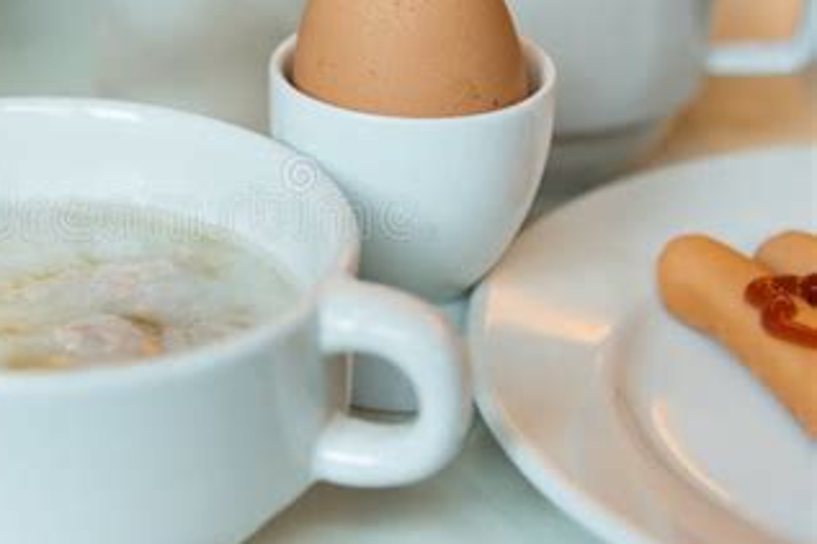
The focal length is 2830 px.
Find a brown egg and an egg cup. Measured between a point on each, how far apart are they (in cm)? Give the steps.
Brown egg: pixel (408, 32), depth ≈ 54.7 cm
Egg cup: pixel (423, 189), depth ≈ 54.9 cm
Difference in the image plane ≈ 3.0 cm
Depth difference = 54.9 - 54.7 = 0.2 cm
Distance = sqrt(difference in the image plane^2 + depth difference^2) = sqrt(3.0^2 + 0.2^2) = 3.0 cm
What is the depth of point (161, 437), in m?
0.474
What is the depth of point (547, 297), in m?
0.578
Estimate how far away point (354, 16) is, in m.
0.551
